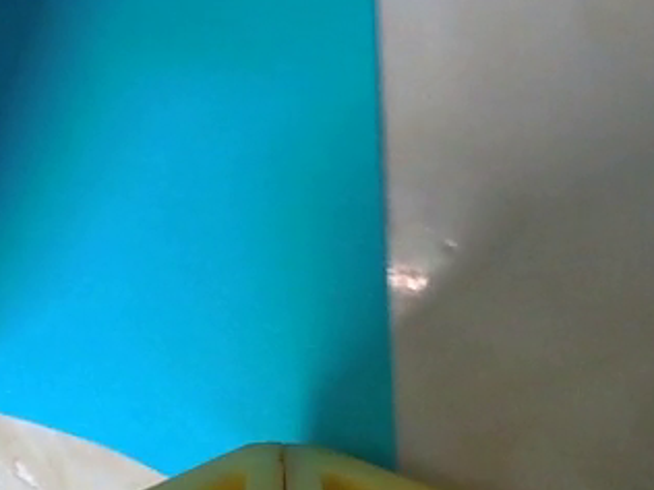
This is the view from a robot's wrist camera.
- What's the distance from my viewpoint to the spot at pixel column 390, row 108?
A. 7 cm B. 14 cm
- A
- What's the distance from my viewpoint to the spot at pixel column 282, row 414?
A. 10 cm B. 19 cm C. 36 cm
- A
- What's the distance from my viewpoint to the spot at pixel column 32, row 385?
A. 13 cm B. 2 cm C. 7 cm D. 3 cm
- A
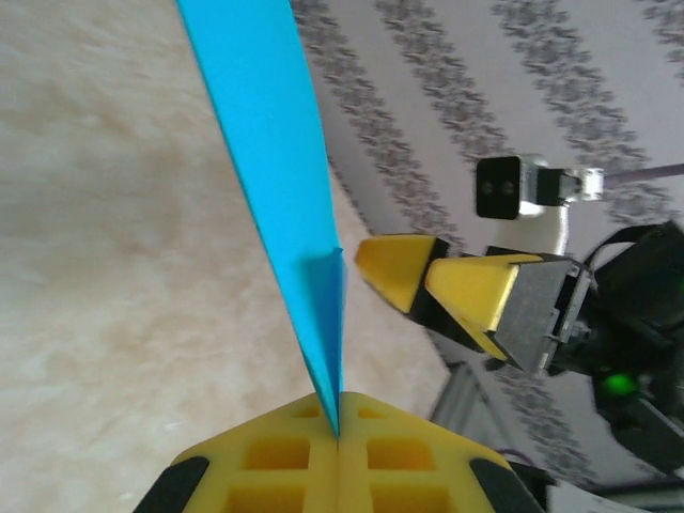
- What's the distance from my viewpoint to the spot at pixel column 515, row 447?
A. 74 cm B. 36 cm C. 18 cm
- A
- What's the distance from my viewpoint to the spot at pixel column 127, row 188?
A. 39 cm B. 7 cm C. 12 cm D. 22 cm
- A
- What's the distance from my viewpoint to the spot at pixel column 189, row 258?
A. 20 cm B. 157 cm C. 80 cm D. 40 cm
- D
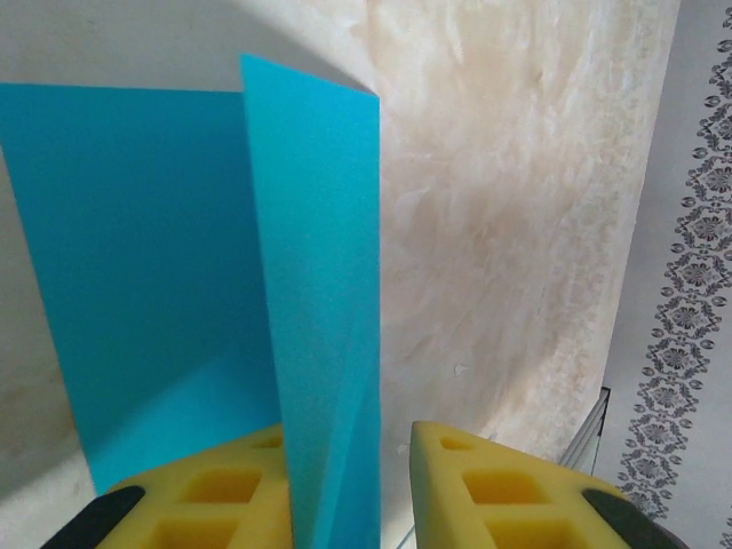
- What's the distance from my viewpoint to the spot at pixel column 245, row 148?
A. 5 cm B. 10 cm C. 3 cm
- B
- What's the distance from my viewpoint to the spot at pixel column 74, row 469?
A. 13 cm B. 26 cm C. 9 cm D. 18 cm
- C
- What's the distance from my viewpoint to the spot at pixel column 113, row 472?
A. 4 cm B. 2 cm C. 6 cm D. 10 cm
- D
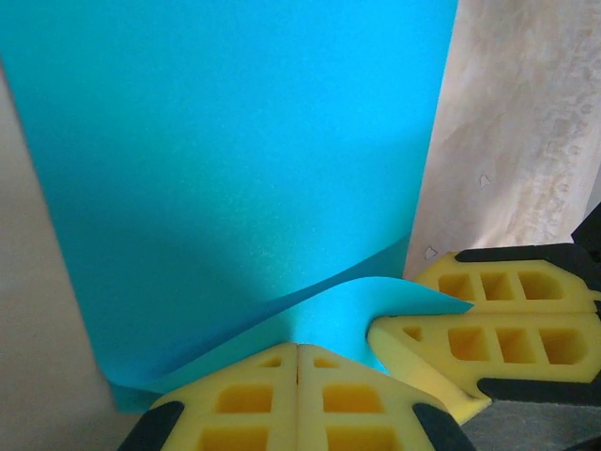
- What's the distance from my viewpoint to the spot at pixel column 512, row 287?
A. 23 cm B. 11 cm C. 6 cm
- B
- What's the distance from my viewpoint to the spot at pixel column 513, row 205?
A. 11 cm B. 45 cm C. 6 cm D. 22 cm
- D
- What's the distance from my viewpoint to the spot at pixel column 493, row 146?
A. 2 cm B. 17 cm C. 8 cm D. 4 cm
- B
